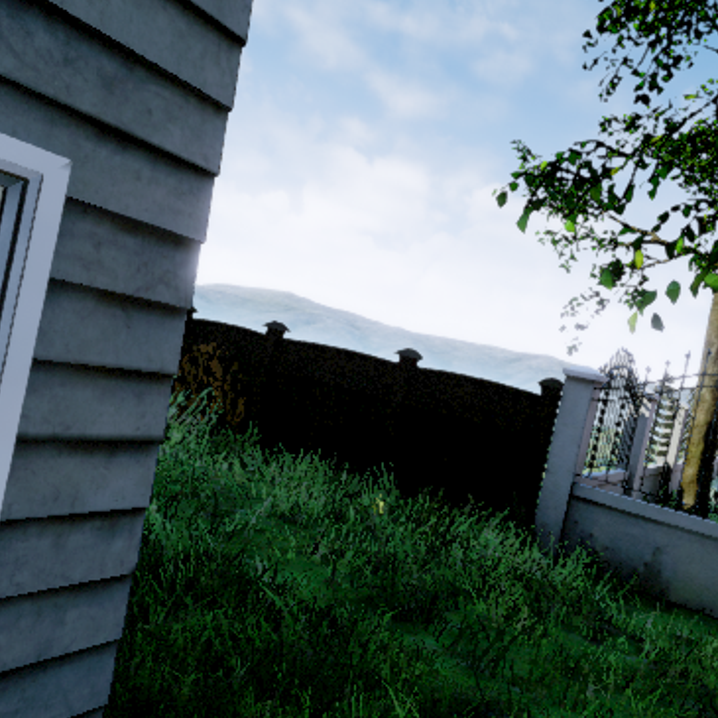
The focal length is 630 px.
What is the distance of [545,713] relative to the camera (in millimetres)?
3672

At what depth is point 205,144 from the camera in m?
2.40

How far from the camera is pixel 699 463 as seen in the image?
11026 mm

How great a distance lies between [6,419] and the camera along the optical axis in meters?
2.05

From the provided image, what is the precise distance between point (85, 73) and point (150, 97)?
0.21 meters

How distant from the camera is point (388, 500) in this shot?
7.64 meters

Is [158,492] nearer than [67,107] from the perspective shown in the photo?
No

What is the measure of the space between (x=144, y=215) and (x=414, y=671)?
3044mm

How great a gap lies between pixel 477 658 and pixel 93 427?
3.25 m

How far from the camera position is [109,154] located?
2.15 m

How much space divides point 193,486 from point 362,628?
356 centimetres

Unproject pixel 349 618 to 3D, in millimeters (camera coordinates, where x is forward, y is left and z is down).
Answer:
(4403, 31, 1830)

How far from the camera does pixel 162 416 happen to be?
8.04ft

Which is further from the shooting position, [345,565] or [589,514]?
[589,514]

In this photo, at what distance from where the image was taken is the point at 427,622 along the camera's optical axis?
4.65 m

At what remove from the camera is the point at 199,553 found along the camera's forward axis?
5.50 m

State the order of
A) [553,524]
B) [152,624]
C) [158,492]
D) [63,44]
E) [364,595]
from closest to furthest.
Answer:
1. [63,44]
2. [152,624]
3. [364,595]
4. [158,492]
5. [553,524]

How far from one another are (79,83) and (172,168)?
0.37 m

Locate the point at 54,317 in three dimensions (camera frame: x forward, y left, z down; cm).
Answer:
(211, 90, -12)

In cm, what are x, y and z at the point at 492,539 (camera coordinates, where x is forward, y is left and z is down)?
(652, -147, 195)

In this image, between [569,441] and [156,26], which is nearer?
[156,26]

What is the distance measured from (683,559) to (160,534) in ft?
17.1

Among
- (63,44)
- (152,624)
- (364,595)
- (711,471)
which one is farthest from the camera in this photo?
(711,471)
